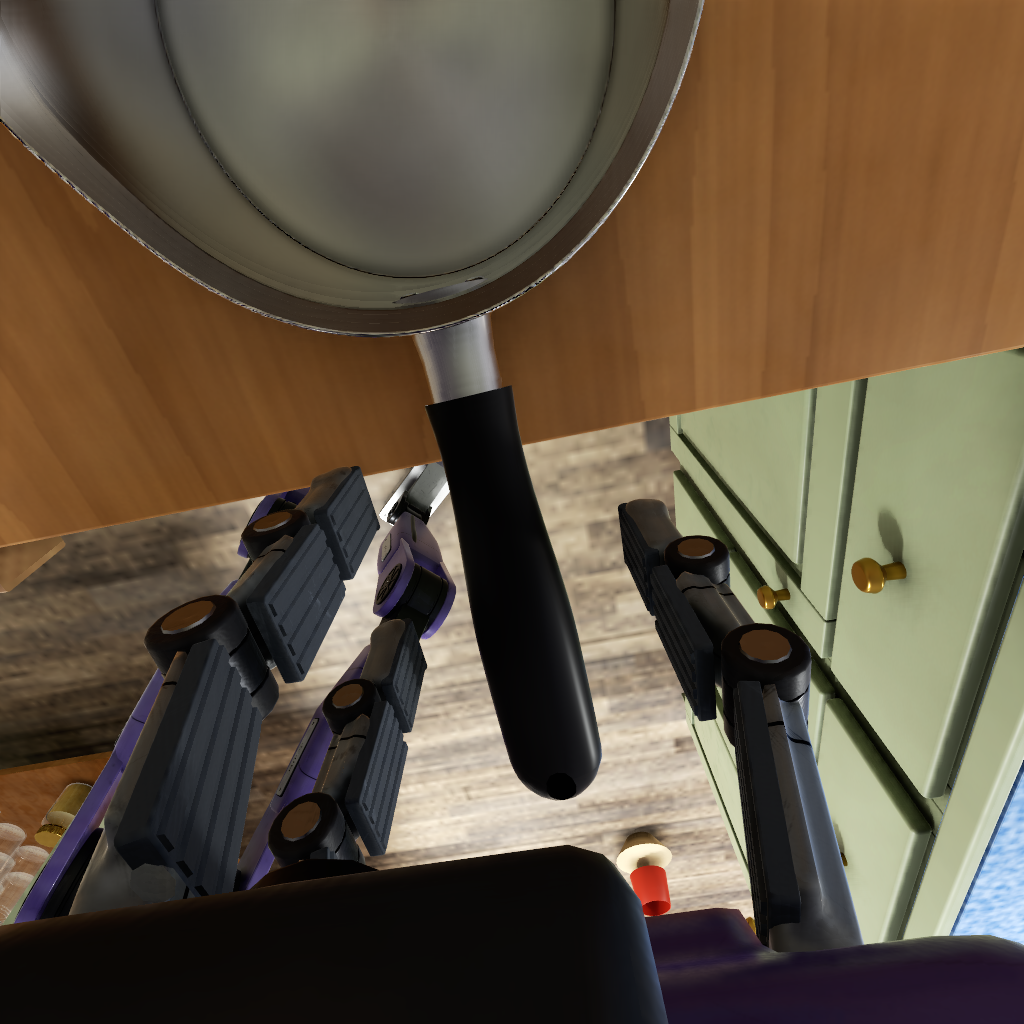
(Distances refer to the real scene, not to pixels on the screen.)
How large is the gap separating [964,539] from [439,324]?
389 millimetres

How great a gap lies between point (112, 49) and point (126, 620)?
5.266ft

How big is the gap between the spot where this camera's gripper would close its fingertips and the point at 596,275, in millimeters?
115

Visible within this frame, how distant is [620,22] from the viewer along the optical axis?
0.489 ft

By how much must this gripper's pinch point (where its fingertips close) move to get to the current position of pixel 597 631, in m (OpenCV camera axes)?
(0.232, 0.302, 1.327)

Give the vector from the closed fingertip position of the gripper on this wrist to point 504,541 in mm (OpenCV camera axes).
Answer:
(-1, -12, 2)

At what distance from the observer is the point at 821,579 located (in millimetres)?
561

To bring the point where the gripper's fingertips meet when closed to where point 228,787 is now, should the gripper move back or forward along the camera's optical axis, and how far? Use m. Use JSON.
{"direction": "back", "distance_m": 0.077}

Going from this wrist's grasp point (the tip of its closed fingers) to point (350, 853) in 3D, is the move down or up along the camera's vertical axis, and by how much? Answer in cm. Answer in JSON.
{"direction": "down", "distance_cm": 5.4}

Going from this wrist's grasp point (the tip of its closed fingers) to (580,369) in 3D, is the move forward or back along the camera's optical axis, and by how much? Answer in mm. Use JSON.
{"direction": "forward", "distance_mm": 56}

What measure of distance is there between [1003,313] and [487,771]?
1.82 m

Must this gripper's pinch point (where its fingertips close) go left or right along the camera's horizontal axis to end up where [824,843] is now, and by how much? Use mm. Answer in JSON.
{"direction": "right", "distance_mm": 43}

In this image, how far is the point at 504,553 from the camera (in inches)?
6.11

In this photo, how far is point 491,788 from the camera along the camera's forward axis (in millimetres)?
1804

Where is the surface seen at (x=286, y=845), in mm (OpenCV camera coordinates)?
(-46, 68, 112)

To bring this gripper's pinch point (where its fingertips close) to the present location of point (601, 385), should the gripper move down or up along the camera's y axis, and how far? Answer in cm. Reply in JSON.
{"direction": "up", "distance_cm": 7.0}

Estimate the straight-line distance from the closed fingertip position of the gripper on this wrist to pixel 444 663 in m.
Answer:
1.44

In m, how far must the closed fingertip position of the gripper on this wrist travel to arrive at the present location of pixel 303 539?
0.06

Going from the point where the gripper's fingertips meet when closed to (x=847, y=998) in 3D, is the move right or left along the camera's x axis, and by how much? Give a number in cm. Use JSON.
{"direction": "right", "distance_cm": 2.1}

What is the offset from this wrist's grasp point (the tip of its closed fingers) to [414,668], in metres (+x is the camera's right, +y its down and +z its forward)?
(-0.030, 0.029, 0.020)
